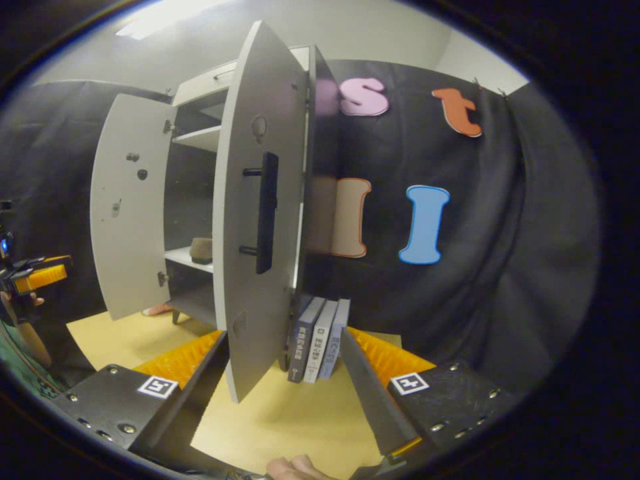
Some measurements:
I'd like the distance from the camera to the surface at (181,135). Use cm. Just the number.
Answer:
53.4
how far is the surface at (109,216) from the surface at (181,135) in real life
Use cm. Just the number.
Answer:
39.8
Please tell me the depth of the surface at (109,216) as seen from the camera. Use cm. Just the number.
Answer:
34.9
Is the surface at (332,393) or the surface at (360,346) the nearer one?
Answer:
surface at (360,346)
Does the surface at (407,137) sit beyond the 30 cm mark from the camera? Reply YES or NO.
Answer:
YES
What's the z-distance of the surface at (183,285) from the camera? Use cm. Just the number.
Answer:
67.4
the surface at (443,270) further than 50 cm from cam
Reply YES or NO.
Answer:
YES
